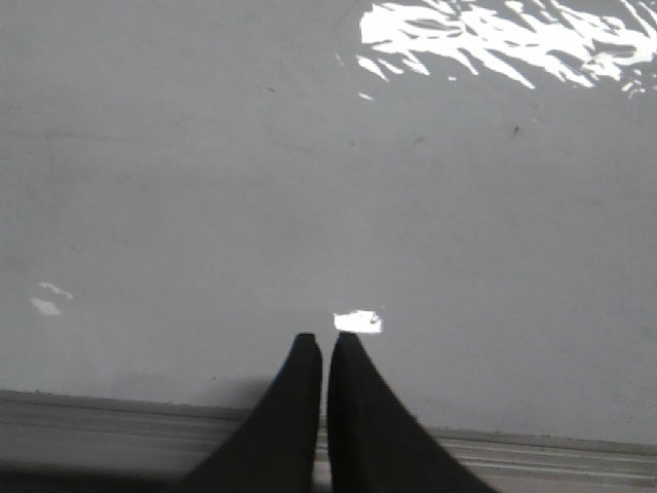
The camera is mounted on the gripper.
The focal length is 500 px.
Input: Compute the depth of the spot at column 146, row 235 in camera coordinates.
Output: 15.3 centimetres.
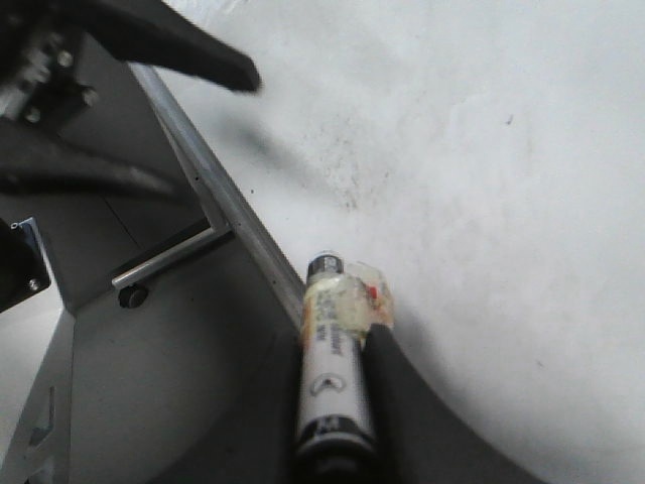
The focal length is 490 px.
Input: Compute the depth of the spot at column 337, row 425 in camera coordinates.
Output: 7.8 centimetres.
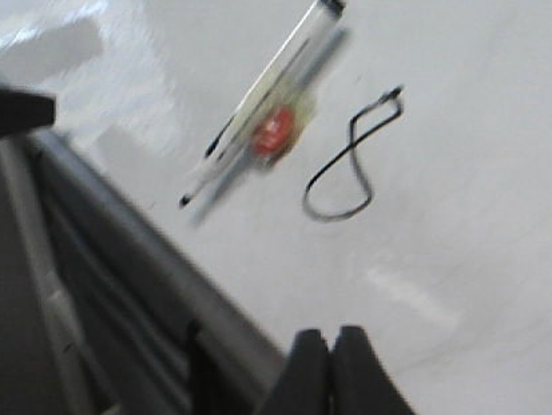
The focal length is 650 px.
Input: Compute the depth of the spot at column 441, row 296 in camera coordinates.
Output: 26.2 centimetres.
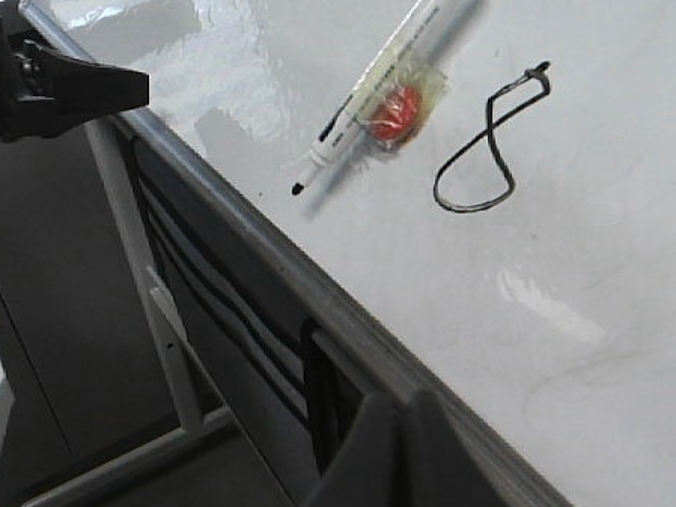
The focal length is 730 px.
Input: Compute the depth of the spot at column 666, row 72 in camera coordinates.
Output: 25.4 centimetres.
